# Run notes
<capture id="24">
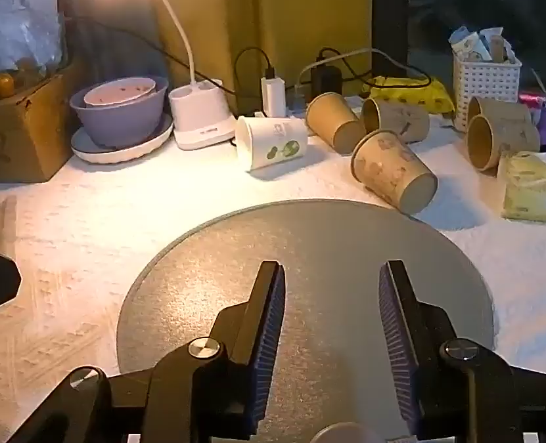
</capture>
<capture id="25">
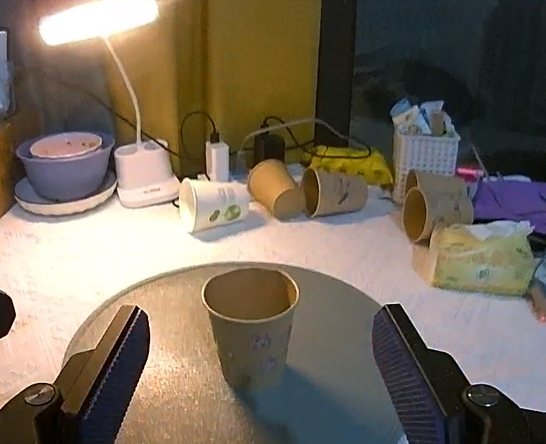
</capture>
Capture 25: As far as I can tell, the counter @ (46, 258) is 491 mm from the camera.
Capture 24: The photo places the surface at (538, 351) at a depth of 254 mm.
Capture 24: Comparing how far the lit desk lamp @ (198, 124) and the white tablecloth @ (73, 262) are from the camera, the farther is the lit desk lamp.
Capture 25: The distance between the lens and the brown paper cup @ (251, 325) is 286 mm.
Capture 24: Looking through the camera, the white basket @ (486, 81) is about 513 mm away.
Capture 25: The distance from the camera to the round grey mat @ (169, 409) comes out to 307 mm.
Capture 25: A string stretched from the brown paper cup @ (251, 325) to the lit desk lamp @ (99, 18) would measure 414 mm.
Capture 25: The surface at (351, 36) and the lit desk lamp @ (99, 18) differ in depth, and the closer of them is the lit desk lamp @ (99, 18).
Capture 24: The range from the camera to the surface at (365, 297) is 333 mm.
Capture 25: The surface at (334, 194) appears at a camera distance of 602 mm.
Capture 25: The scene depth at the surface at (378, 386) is 332 mm.
